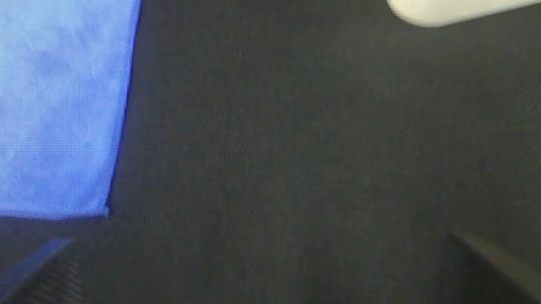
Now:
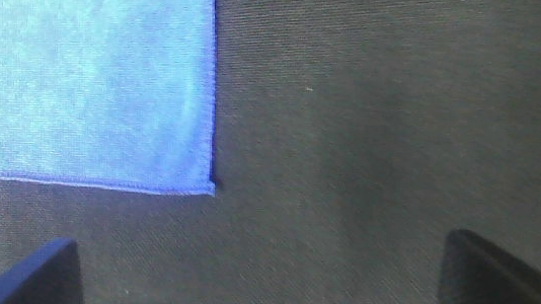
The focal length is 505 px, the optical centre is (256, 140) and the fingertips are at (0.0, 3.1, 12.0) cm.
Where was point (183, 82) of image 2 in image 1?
[95, 142]
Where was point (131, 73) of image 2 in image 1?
[56, 135]
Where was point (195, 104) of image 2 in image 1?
[102, 156]
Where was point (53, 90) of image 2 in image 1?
out of view
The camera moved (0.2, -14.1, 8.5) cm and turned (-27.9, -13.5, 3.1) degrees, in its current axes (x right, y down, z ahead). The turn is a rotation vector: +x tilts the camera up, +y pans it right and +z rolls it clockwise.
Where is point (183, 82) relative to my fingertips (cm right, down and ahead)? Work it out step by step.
In image 1: (95, 142)
Lens distortion: small
Corrected for the turn = (95, 142) rotated by (27.9, 13.5, -3.1) degrees = (203, -113)
Shift in y = -113 − 82 = -195 px
Pixels from centre = -113 − 140 = -253 px
Depth = (focal length × move down − pixels from centre × move ahead) ÷ shift = (505 × (-14.1) − (-253) × 8.5) ÷ (-195) = (-7120.5 − (-2150.5)) ÷ (-195) = -4970 ÷ (-195) = 25.5 cm
Right of the camera = (x − centre x) × depth ÷ focal length = (183 − 256) × 25.5 ÷ 505 = -3.7 cm
Down from the camera = (y − centre y) × depth ÷ focal length = (82 − 140) × 25.5 ÷ 505 = -2.9 cm
From the fingertips = (right, down, depth) − fingertips = (-3.7, -2.9, 25.5) − (0.0, 3.1, 12.0) = (-3.7, -6.0, 13.5) cm
Between the fingers? no
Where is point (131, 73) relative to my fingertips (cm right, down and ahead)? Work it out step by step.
In image 1: (56, 135)
Lens distortion: small
Corrected for the turn = (56, 135) rotated by (27.9, 13.5, -3.1) degrees = (163, -116)
Shift in y = -116 − 73 = -189 px
Pixels from centre = -116 − 140 = -256 px
Depth = (focal length × move down − pixels from centre × move ahead) ÷ shift = (505 × (-14.1) − (-256) × 8.5) ÷ (-189) = (-7120.5 − (-2176)) ÷ (-189) = -4944.5 ÷ (-189) = 26.2 cm
Right of the camera = (x − centre x) × depth ÷ focal length = (131 − 256) × 26.2 ÷ 505 = -6.5 cm
Down from the camera = (y − centre y) × depth ÷ focal length = (73 − 140) × 26.2 ÷ 505 = -3.5 cm
From the fingertips = (right, down, depth) − fingertips = (-6.5, -3.5, 26.2) − (0.0, 3.1, 12.0) = (-6.5, -6.6, 14.2) cm
Between the fingers? no
